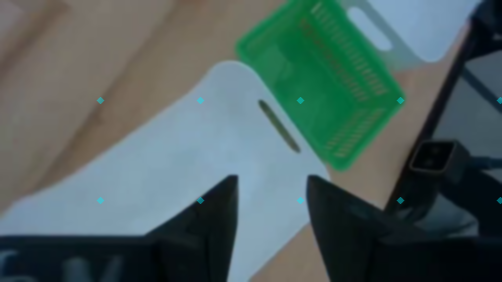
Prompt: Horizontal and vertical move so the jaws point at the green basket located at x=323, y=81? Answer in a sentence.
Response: Aligning the claw with the green basket located at x=323, y=81 in the gripper's own frame takes 0.074 m to the right and 0.022 m up.

